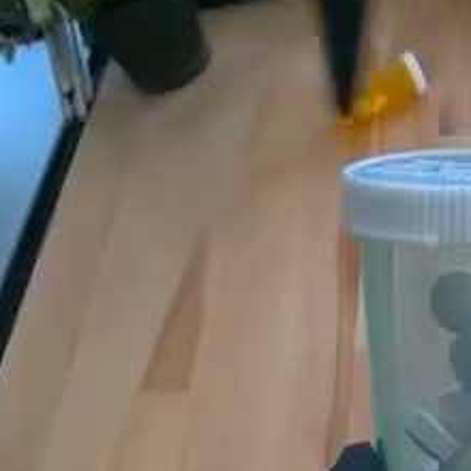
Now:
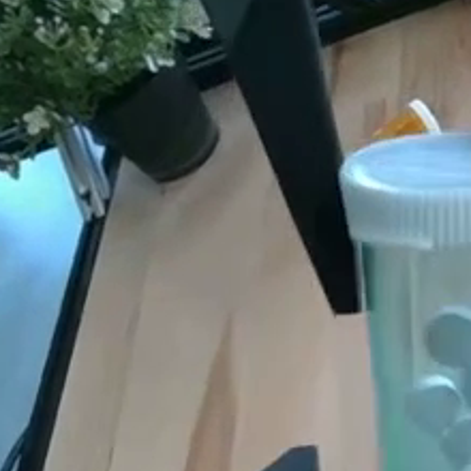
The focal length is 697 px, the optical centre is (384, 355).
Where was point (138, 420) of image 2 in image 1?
[105, 315]
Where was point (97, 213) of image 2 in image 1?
[78, 114]
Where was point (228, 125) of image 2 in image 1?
[221, 47]
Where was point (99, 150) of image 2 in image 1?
[85, 51]
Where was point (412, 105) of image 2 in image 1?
[403, 58]
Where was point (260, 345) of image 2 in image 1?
[232, 260]
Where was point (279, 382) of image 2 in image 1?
[247, 295]
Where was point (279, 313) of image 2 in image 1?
[253, 233]
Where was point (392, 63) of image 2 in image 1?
[387, 12]
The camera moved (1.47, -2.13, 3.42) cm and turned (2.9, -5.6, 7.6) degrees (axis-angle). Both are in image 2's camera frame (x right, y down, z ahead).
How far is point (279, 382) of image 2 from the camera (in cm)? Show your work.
In image 1: (247, 295)
Lens distortion: small
Corrected for the turn = (247, 295) rotated by (-2.9, 5.6, -7.6) degrees = (312, 345)
Shift in y = 345 - 382 = -37 px
Pixels from centre = 345 - 355 = -10 px
Depth = (focal length * move down - pixels from centre * move ahead) / shift = (697 * (-2.13) - (-10) * 3.42) / (-37) = (-1484.61 - (-34.2)) / (-37) = -1450.41 / (-37) = 39.2 cm
